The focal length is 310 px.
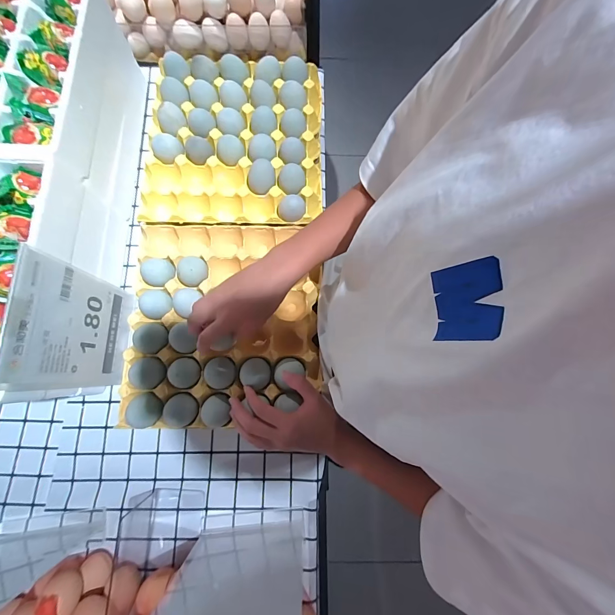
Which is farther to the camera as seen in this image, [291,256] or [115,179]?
[115,179]

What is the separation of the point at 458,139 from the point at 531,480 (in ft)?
0.705

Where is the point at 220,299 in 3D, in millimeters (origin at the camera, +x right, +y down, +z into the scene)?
(-96, -9, 343)

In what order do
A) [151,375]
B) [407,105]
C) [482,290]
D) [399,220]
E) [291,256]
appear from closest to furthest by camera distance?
[482,290] < [399,220] < [407,105] < [291,256] < [151,375]

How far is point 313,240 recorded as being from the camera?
0.368m

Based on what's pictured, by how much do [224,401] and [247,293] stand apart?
0.531ft

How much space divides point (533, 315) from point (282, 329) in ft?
1.055

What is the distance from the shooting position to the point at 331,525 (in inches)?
49.49

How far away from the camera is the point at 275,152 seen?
1.623 ft

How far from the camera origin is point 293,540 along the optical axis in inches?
17.16

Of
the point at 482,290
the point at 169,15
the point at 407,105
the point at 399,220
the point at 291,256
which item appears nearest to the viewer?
the point at 482,290

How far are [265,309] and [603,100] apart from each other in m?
0.305

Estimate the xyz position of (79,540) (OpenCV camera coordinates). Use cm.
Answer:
(-32.5, 33.1, 43.7)

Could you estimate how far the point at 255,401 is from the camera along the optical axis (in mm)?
383

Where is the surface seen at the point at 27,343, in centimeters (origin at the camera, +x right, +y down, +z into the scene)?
(-29.2, 3.7, 32.2)

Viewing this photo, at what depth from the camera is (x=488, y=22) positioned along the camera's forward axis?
205 mm

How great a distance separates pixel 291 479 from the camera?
18.45 inches

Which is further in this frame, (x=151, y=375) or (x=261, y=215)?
(x=261, y=215)

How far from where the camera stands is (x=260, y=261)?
14.31 inches

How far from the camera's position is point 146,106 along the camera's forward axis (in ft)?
1.980

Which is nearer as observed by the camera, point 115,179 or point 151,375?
point 151,375

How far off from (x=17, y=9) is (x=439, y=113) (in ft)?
1.936

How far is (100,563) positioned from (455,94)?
681 millimetres
